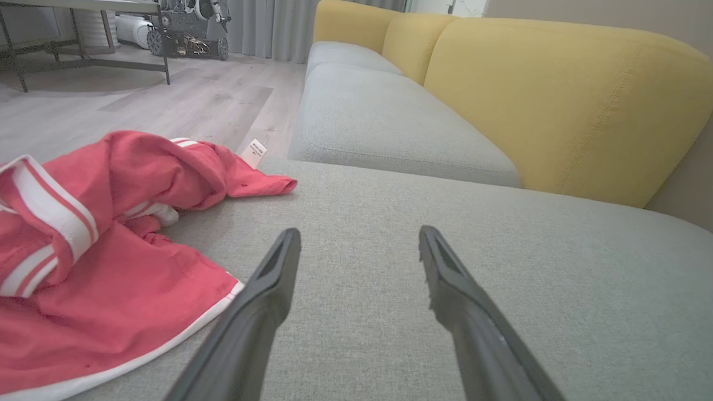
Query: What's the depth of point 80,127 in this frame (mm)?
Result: 1233
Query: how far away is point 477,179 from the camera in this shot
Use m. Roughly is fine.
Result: 0.70
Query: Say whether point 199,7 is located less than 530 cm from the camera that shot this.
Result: yep
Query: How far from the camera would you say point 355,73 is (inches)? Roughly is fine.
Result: 49
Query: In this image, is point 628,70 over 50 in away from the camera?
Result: nope
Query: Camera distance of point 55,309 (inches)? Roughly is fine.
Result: 7
